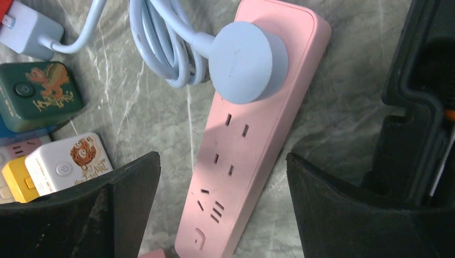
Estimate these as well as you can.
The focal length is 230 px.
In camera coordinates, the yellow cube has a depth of 239 millimetres.
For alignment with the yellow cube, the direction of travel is left.
